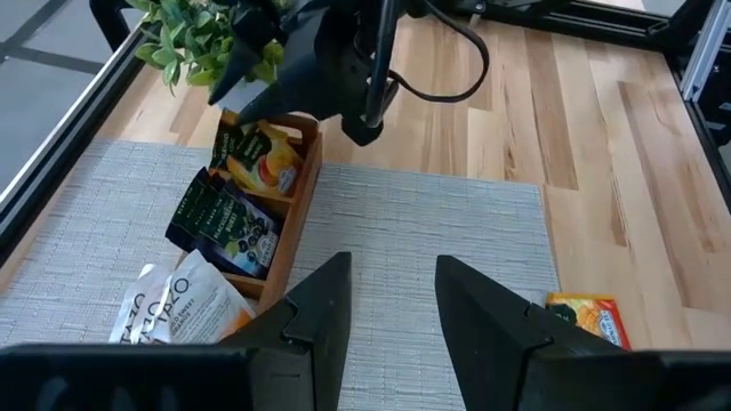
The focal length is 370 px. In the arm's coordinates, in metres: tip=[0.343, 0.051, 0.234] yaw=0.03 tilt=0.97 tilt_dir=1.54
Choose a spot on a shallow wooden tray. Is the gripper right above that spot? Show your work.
Shallow wooden tray: at (299, 195)
Going straight down, the gripper lands at: (358, 399)
Gap right in the picture ≈ -0.057 m
Gap up in the picture ≈ 0.155 m
Picture right, in the arm's axes = (cos(yaw), sin(yaw)) = (cos(0.03), sin(0.03)) = (1.000, 0.030)
Picture up, in the arm's axes = (-sin(yaw), cos(yaw)) = (-0.030, 1.000)
Move = gap right × picture right + gap up × picture up = -0.057 × (1.000, 0.030) + 0.155 × (-0.030, 1.000) = (-0.062, 0.153) m
New position = tip + move = (0.343, 0.051) + (-0.062, 0.153) = (0.281, 0.204) m
Length of the move = √((-0.062)² + 0.153²) = 0.165 m
Lined up (within 0.02 m)? 0.165 ≥ 0.02, so no
